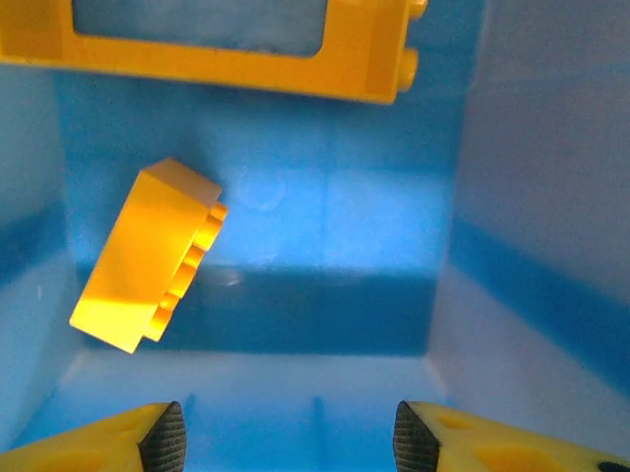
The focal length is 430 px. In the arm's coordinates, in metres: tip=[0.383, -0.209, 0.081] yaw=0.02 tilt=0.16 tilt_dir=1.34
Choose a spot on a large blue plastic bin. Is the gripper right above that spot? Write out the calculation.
Large blue plastic bin: at (425, 247)
Going straight down, the gripper lands at: (279, 314)
Error right in the picture: about 0.048 m
Error up in the picture: about 0.023 m
Picture right, in the arm's axes = (cos(yaw), sin(yaw)) = (cos(0.02), sin(0.02)) = (1.000, 0.020)
Picture up, in the arm's axes = (-sin(yaw), cos(yaw)) = (-0.020, 1.000)
Move = error right * picture right + error up * picture up = 0.048 * (1.000, 0.020) + 0.023 * (-0.020, 1.000) = (0.048, 0.024) m
Target = tip + move = (0.383, -0.209) + (0.048, 0.024) = (0.431, -0.185) m
Distance to move = sqrt(0.048^2 + 0.024^2) = 0.054 m
Lined up (within 0.02 m)? 0.054 >= 0.02, so no
